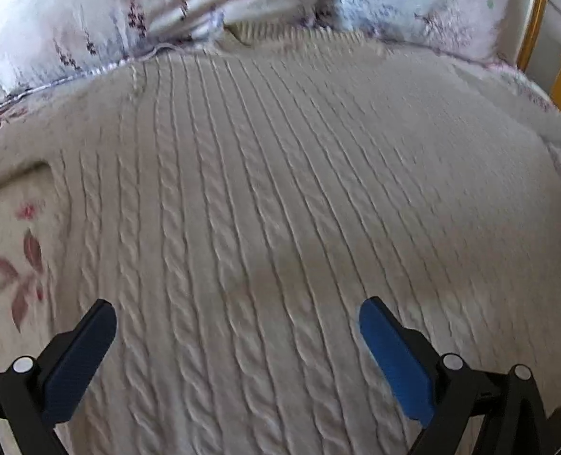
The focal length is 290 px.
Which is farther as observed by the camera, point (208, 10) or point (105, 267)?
point (208, 10)

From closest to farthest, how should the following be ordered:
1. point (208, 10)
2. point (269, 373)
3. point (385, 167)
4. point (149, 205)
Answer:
point (269, 373) < point (149, 205) < point (385, 167) < point (208, 10)

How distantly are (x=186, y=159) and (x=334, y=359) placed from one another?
146 millimetres

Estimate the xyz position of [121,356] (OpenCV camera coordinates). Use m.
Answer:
(-0.070, 0.059, 0.109)

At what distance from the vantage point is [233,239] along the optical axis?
147 mm

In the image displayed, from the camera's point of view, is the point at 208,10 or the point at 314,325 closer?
the point at 314,325

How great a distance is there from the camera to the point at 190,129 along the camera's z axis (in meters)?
0.198

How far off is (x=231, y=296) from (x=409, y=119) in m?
0.210

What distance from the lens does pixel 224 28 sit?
27.6cm

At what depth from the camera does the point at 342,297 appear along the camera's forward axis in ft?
0.443

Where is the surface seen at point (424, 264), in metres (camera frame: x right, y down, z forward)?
(0.080, 0.020, 0.147)

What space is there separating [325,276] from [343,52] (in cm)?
29.3

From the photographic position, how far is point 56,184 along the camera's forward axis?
6.50 inches

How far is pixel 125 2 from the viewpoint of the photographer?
0.210 m

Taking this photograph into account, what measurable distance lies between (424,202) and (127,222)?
0.594 feet

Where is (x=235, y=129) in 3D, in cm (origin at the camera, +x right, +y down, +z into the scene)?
(-3.1, -7.0, 20.0)

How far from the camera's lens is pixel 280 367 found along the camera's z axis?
115mm

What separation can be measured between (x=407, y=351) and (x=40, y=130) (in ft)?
1.090

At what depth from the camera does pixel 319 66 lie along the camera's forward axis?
0.904 ft

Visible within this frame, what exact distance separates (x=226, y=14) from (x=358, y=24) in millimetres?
191

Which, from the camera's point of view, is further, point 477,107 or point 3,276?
point 477,107

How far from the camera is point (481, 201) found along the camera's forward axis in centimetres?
18.0

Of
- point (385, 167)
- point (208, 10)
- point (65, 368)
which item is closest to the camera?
point (65, 368)
